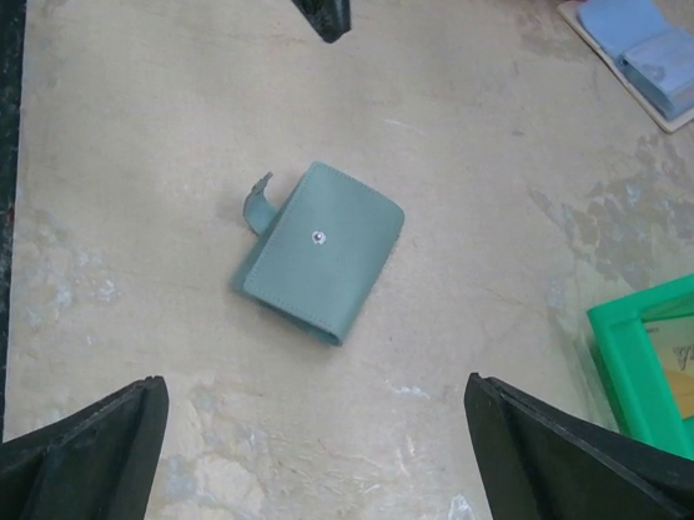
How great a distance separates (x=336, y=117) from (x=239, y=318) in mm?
174

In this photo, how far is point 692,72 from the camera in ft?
1.674

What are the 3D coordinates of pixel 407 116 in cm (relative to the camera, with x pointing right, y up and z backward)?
(4.7, 11.2, -43.0)

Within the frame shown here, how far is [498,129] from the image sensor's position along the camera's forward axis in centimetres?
44.9

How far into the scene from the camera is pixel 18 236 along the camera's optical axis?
0.317 m

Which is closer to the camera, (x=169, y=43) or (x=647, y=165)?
(x=169, y=43)

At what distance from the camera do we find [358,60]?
43.9 centimetres

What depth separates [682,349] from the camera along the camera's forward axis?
1.310 feet

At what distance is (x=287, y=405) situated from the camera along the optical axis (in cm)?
31.9

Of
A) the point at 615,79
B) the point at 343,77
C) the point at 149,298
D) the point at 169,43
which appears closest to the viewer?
the point at 149,298

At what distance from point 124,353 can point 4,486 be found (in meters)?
0.252

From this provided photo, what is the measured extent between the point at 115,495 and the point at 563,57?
522 mm

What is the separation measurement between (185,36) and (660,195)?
409 mm

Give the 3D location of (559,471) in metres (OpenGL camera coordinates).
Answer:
(0.036, -0.036, -0.092)

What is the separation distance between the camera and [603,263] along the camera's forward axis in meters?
0.422

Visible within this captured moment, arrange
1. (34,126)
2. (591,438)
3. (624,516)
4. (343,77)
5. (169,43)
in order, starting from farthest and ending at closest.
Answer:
(343,77) → (169,43) → (34,126) → (591,438) → (624,516)

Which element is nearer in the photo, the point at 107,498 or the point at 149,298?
the point at 107,498

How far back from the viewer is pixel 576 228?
0.429 metres

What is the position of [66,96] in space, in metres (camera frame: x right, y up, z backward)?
(-0.191, 0.112, -0.361)

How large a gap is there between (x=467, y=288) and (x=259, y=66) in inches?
8.95

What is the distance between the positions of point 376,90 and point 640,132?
0.809 feet

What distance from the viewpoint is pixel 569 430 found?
0.318ft

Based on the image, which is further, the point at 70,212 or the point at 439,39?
the point at 439,39
